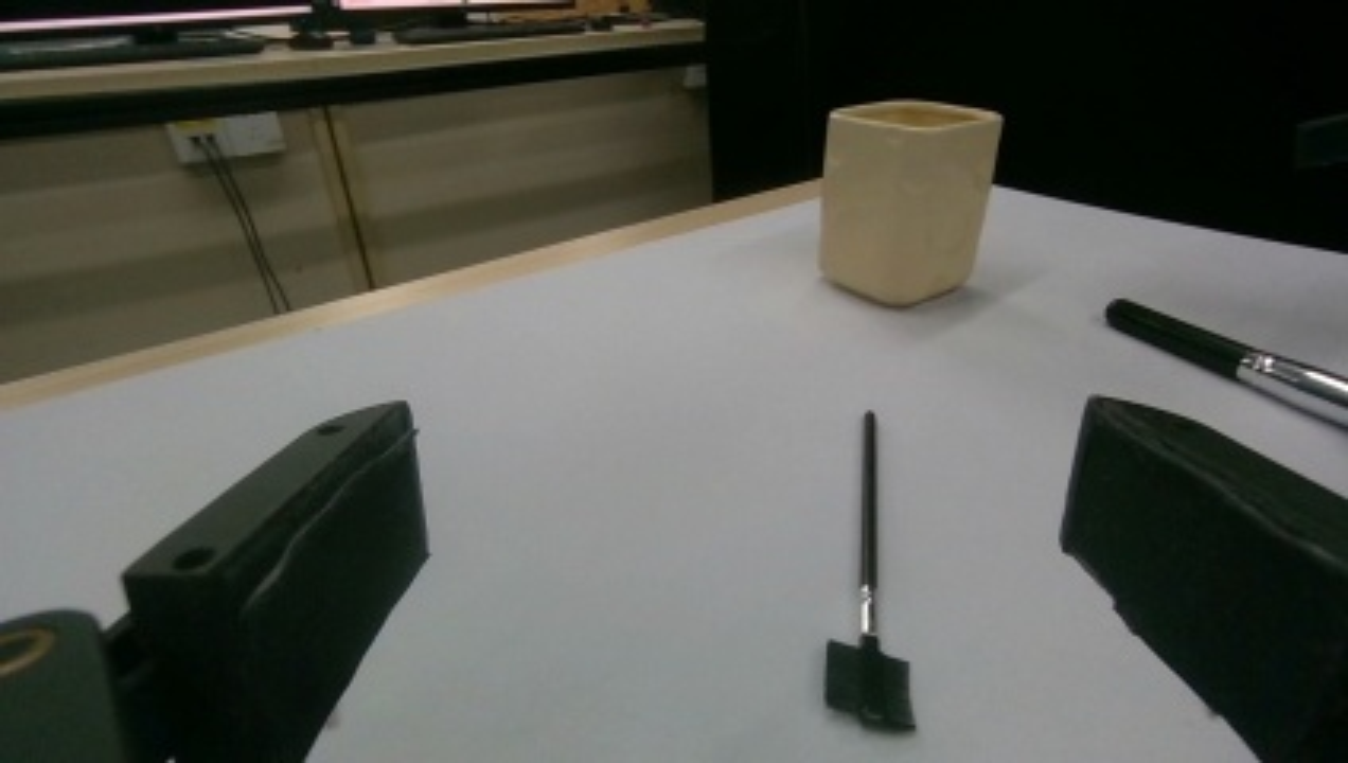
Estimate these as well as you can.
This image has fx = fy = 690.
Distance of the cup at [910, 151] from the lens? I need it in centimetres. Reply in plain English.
The cup at [910, 151] appears at a camera distance of 37.7 cm.
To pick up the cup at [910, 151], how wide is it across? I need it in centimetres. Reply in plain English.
The estimated width of the cup at [910, 151] is 9.7 cm.
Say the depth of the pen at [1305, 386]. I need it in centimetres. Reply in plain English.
The pen at [1305, 386] has a depth from the camera of 32.0 cm.
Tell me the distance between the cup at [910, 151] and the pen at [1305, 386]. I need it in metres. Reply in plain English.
Measured point to point, the cup at [910, 151] and the pen at [1305, 386] are 0.217 m apart.
